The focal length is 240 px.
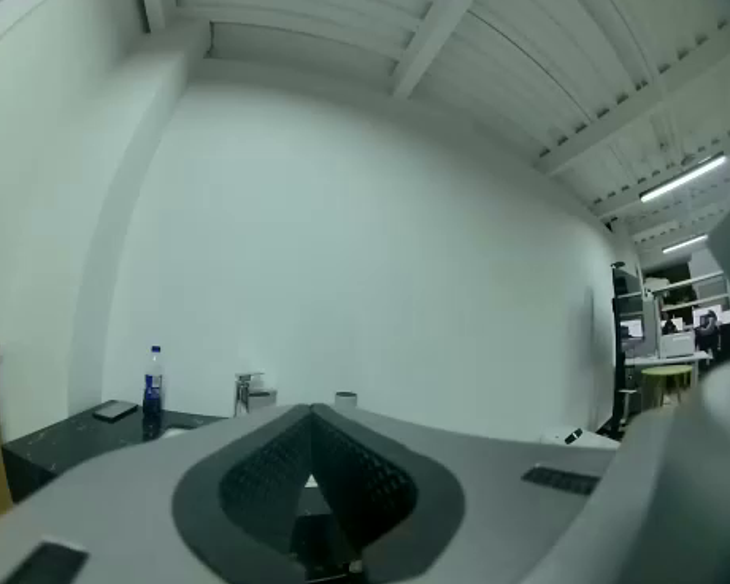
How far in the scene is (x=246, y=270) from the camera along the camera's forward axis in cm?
90.2

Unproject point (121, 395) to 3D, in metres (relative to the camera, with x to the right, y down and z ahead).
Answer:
(-0.926, 0.430, 0.598)

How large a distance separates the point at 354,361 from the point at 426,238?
763 millimetres

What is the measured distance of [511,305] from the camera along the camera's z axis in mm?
1564

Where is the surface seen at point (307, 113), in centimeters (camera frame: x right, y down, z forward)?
(-29.2, -103.8, 116.3)

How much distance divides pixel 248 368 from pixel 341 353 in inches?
15.71

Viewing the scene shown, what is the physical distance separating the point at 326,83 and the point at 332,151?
63.4 centimetres

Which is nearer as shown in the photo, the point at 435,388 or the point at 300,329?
the point at 300,329

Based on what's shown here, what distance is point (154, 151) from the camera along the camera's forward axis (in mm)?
772

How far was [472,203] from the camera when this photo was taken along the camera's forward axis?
156.8 centimetres

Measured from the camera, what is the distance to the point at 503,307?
1.522 m

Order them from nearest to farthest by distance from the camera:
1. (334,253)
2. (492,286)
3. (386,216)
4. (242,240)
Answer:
(242,240) < (334,253) < (386,216) < (492,286)

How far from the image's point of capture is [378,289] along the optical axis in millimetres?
1147

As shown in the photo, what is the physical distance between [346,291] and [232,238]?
21.80 inches

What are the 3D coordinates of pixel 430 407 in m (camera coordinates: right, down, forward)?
(0.349, 0.581, 1.176)

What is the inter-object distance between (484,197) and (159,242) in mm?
1999

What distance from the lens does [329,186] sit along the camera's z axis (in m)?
1.130

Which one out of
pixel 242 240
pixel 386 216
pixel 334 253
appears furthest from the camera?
pixel 386 216

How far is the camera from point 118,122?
0.540 meters

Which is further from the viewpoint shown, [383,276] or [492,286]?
[492,286]

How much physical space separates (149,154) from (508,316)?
2.233 m

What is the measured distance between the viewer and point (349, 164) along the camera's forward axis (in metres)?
1.208

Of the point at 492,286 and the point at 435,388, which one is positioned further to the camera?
the point at 492,286
